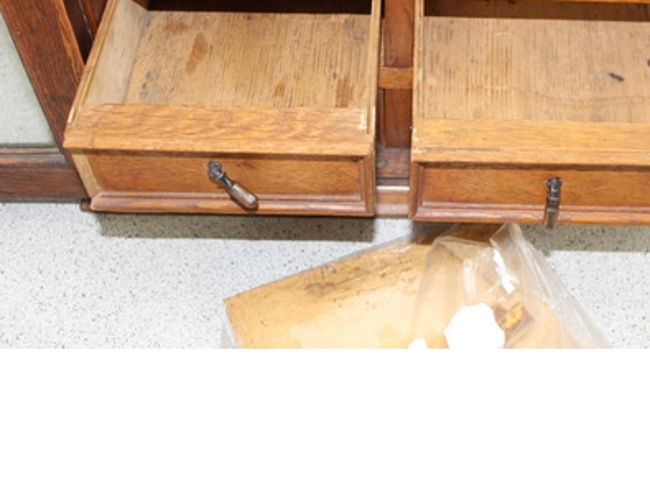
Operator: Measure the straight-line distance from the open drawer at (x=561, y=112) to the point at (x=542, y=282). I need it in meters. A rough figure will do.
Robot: About 0.2 m.
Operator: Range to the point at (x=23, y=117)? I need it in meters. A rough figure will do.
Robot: About 1.3 m.
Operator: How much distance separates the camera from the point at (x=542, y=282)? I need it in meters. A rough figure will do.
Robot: About 1.3 m.
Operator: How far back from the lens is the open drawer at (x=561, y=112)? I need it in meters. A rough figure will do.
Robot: About 1.2 m.
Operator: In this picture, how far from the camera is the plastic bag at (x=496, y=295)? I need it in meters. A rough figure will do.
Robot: About 1.3 m.
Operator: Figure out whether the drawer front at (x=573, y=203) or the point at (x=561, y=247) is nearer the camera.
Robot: The drawer front at (x=573, y=203).
